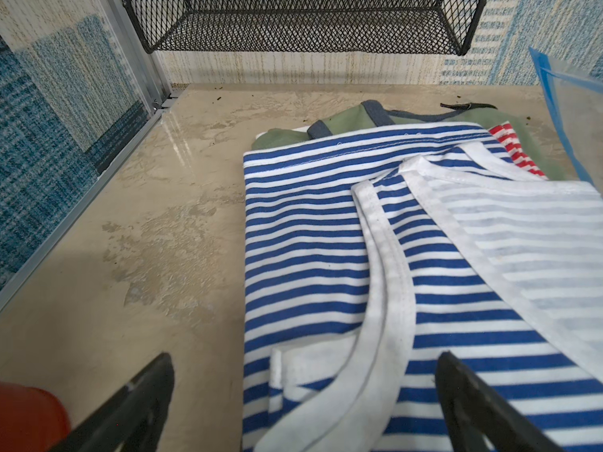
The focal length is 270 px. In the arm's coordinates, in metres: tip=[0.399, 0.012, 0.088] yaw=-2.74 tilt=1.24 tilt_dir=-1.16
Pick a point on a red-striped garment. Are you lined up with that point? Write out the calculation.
Red-striped garment: pixel (511, 146)
Going straight down, the gripper lands at: (308, 381)
Gap right in the picture: about 0.160 m
Gap up in the picture: about 0.148 m
Picture right, in the arm's axes = (cos(yaw), sin(yaw)) = (cos(-2.74), sin(-2.74)) = (-0.920, -0.391)
Picture up, in the arm's axes = (-sin(yaw), cos(yaw)) = (0.391, -0.920)
Move = gap right * picture right + gap up * picture up = 0.160 * (-0.920, -0.391) + 0.148 * (0.391, -0.920) = (-0.089, -0.199) m
Goal = tip + move = (0.399, 0.012) + (-0.089, -0.199) = (0.310, -0.187) m
Distance to move = sqrt((-0.089)^2 + (-0.199)^2) = 0.218 m
Lined up (within 0.02 m)? 0.218 >= 0.02, so no
